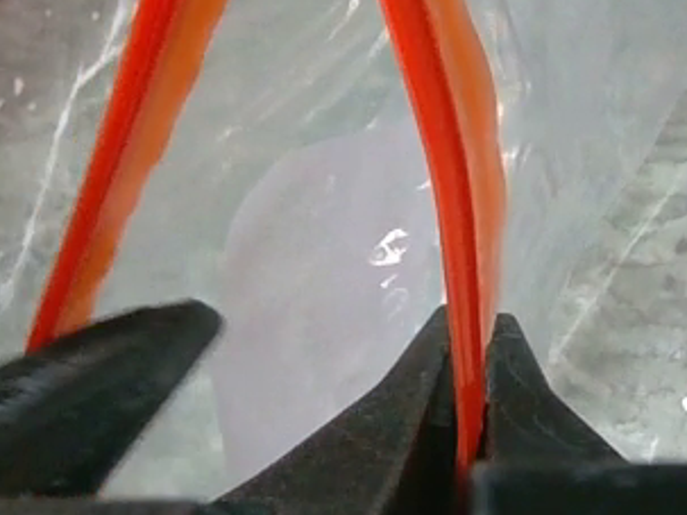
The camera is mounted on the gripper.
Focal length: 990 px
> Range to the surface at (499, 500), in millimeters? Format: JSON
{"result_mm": 36}
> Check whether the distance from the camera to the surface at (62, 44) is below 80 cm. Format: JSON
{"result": true}
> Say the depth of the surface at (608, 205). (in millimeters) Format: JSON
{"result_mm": 289}
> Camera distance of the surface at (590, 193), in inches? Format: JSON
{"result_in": 11.5}
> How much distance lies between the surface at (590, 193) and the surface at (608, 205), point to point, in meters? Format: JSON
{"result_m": 0.007}
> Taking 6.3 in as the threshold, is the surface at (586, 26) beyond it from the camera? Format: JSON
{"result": true}
